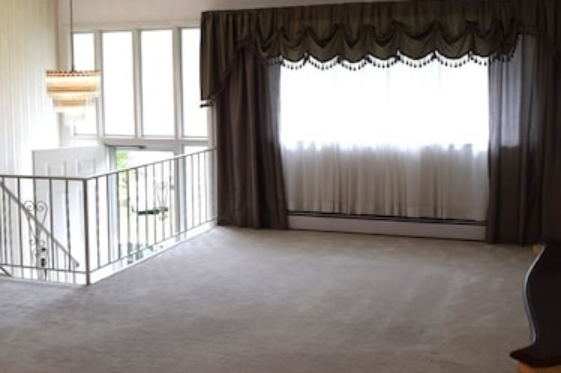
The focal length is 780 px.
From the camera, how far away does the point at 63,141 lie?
8.22 meters

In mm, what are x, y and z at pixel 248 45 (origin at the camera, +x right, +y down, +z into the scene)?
(-299, -1310, 7220)

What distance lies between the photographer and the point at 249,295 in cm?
535

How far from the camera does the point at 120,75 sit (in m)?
8.06

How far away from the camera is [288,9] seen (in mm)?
7046

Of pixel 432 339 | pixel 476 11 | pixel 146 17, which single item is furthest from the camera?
pixel 146 17

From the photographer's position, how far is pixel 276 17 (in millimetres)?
7078

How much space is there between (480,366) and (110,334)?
80.9 inches

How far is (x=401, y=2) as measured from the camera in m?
6.73

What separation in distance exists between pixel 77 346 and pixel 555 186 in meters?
4.08

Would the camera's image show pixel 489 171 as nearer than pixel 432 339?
No

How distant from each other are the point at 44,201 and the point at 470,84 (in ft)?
13.7

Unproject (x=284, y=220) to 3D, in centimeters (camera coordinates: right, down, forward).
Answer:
(3, 32, 745)

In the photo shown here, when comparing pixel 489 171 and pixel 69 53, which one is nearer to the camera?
pixel 489 171

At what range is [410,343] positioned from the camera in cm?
445

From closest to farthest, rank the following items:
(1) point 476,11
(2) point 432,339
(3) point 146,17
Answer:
(2) point 432,339 < (1) point 476,11 < (3) point 146,17

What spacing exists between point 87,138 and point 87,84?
153cm

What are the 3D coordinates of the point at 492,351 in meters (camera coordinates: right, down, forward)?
(1.12, 0.87, 4.33)

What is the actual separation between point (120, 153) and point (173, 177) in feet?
3.13

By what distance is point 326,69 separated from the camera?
7159mm

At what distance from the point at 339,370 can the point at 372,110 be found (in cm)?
347

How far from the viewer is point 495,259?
6290 mm
